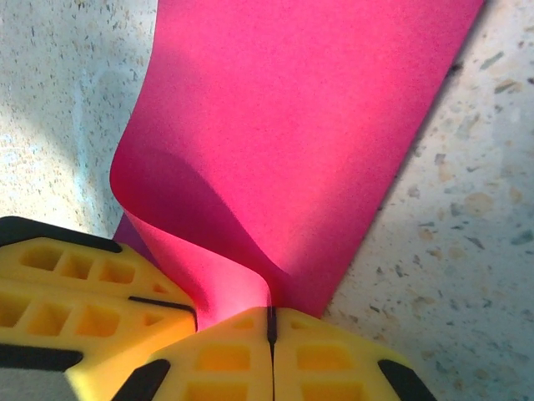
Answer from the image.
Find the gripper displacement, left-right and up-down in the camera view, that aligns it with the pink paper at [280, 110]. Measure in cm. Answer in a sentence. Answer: The horizontal and vertical correction to target the pink paper is 0.2 cm to the right and 5.7 cm up.
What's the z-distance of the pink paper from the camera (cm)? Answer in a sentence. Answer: Seen from the camera, the pink paper lies at a depth of 8.3 cm.
